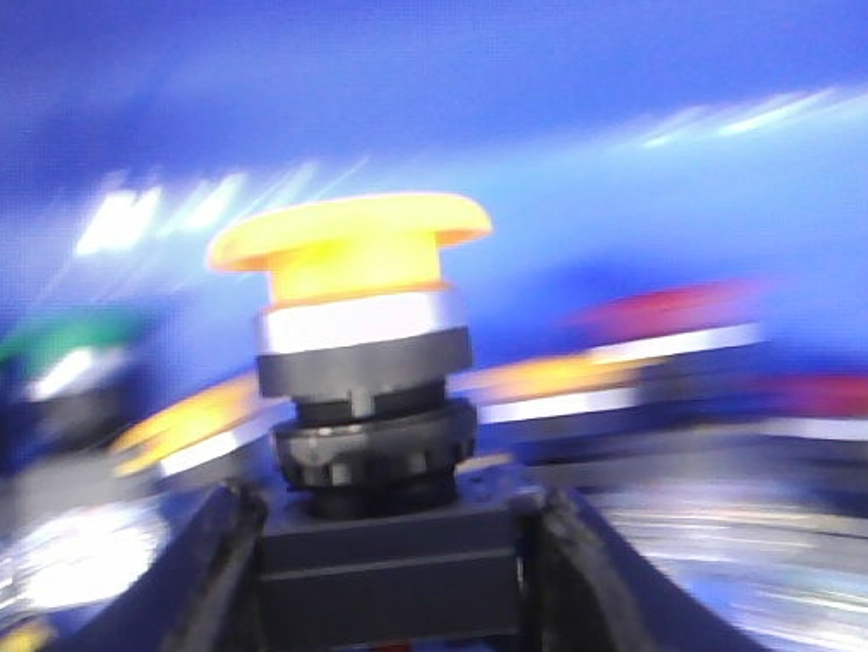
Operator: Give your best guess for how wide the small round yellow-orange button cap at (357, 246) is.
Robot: 12 mm
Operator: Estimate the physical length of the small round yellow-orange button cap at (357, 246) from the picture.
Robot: 38 mm
